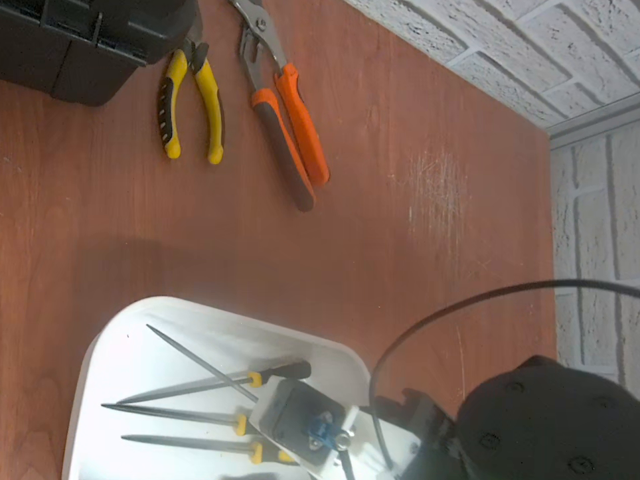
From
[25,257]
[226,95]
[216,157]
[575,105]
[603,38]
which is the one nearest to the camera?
[25,257]

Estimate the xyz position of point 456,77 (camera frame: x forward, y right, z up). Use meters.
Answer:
(0.707, 0.169, 0.198)

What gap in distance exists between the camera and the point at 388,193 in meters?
0.560

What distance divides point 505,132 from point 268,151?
462mm

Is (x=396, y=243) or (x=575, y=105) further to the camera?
(x=575, y=105)

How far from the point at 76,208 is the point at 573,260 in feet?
2.593

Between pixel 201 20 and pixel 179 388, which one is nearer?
pixel 179 388

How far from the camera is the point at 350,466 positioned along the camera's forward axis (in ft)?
0.813

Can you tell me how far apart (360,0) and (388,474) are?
1.678 feet

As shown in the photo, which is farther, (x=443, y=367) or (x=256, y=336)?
(x=443, y=367)

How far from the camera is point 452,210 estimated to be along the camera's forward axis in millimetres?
648

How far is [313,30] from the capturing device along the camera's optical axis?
51.7cm

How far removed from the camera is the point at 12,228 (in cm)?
26.7

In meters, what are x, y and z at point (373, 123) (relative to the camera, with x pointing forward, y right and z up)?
(0.563, 0.051, 0.119)

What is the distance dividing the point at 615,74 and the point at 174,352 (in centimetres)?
73.4

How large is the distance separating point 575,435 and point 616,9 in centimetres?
62.1

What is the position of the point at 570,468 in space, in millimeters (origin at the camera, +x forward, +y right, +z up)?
(179, 87, -78)

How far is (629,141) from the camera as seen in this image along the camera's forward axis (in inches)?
33.15

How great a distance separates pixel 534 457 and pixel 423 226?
1.394ft

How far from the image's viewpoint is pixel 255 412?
321 millimetres

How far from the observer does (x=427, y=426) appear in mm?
269

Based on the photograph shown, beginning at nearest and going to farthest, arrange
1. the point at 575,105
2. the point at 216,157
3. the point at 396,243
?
1. the point at 216,157
2. the point at 396,243
3. the point at 575,105

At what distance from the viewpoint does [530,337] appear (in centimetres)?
73.9
